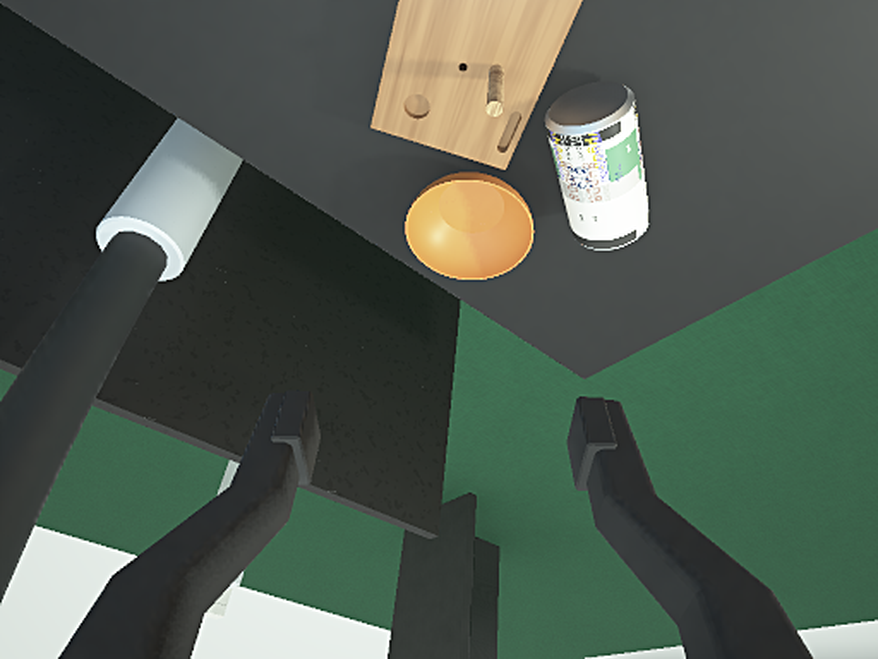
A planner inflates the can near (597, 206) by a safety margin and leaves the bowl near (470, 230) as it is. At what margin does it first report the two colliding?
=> 3.0 centimeters.
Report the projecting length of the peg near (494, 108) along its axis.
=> 5.2 centimeters.
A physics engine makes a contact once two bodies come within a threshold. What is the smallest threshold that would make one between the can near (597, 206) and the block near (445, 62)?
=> 1.1 centimeters.
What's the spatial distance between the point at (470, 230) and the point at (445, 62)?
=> 17.9 centimeters.
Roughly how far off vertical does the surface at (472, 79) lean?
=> 89 deg.
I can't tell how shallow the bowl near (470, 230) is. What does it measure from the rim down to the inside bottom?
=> 3.8 centimeters.
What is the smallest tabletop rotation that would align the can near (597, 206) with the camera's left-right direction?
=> 70 deg.
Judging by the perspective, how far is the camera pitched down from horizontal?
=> 40 deg.
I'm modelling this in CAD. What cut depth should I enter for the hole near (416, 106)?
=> 0.6 centimeters.
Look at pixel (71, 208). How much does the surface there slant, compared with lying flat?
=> 90 deg.
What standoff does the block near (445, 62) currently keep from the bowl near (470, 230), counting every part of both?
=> 0.9 centimeters.
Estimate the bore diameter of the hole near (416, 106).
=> 2.0 centimeters.
